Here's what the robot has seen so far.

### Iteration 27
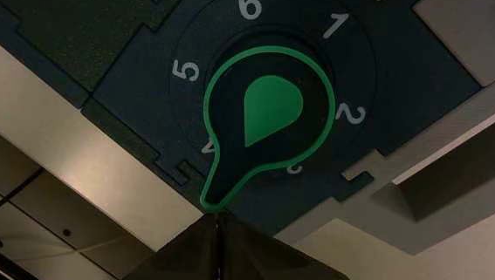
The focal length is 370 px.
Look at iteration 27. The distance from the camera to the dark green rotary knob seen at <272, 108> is 0.121 m.

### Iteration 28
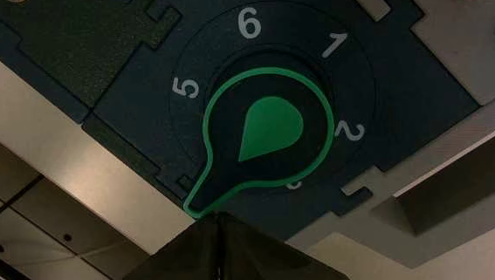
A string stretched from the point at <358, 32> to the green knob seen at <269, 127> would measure 0.042 m.
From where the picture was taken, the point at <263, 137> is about 0.122 m away.
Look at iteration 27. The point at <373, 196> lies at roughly 0.158 m from the camera.
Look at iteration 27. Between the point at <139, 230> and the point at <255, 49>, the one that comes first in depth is the point at <255, 49>.
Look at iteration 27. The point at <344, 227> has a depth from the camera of 0.275 m.
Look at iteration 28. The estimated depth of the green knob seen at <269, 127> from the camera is 0.120 m.
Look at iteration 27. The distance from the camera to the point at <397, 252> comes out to 0.279 m.
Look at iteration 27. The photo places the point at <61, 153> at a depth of 0.260 m.
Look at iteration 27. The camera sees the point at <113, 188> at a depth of 0.270 m.
